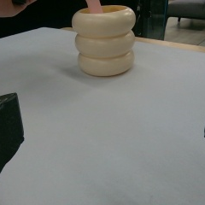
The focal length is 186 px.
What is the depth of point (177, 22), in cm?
363.4
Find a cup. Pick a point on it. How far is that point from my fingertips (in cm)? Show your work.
Where the fingertips would meet: pixel (115, 113), depth ≈ 11.2 cm
Cup: pixel (105, 40), depth ≈ 28.2 cm
Forward = object depth − fingertip depth = 28.2 − 11.2 = 17.0 cm
Right of the fingertips ≈ -0.1 cm
Down from the fingertips ≈ -10.1 cm
Straight-line distance = √(forward² + right² + down²) = √(17.0² + (-0.1)² + (-10.1)²) = 19.8 cm
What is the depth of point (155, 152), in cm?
17.7
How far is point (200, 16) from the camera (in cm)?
288.2
